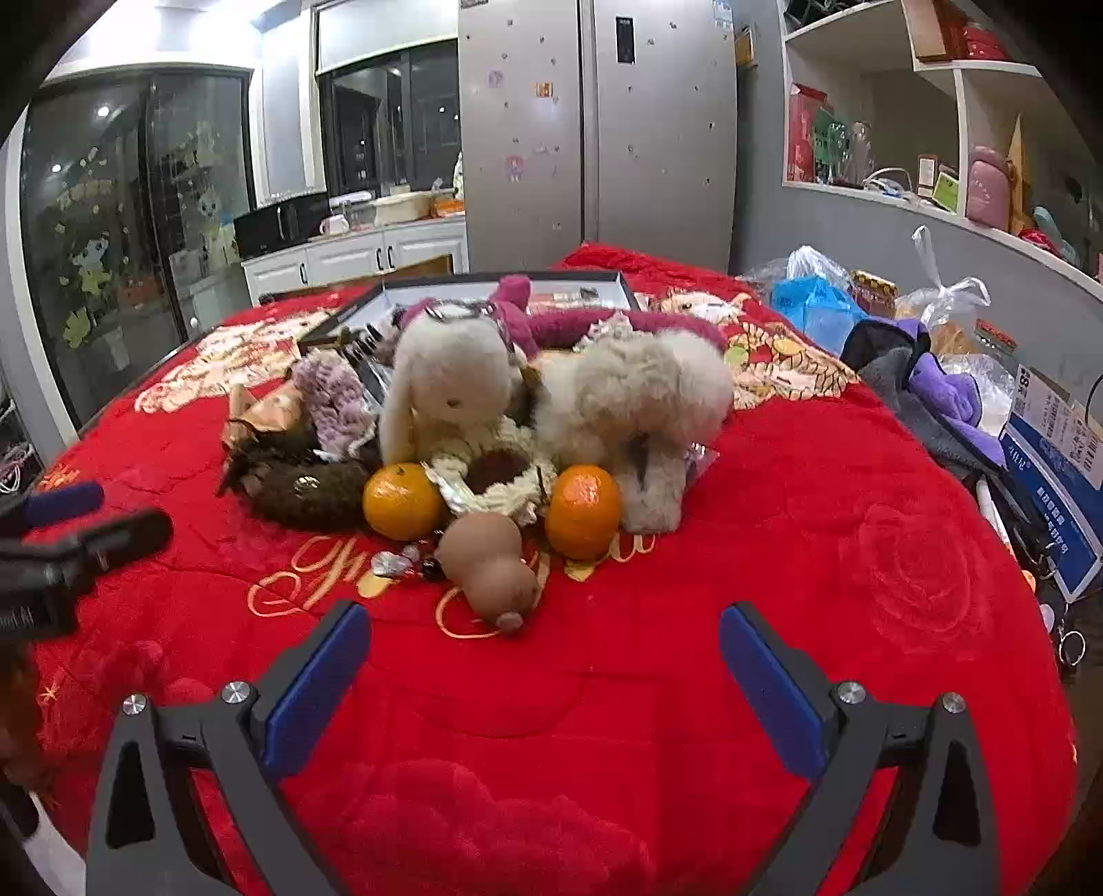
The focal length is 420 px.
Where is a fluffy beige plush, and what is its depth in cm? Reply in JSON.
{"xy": [642, 400], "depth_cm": 17.2}
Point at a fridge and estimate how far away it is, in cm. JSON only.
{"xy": [593, 131], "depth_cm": 98.5}
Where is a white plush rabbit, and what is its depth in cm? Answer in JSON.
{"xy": [449, 387], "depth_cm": 17.2}
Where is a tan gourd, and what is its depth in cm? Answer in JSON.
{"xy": [490, 566], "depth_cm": 15.2}
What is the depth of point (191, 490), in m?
0.225
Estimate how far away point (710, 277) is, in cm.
57.1
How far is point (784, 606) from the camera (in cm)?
15.5
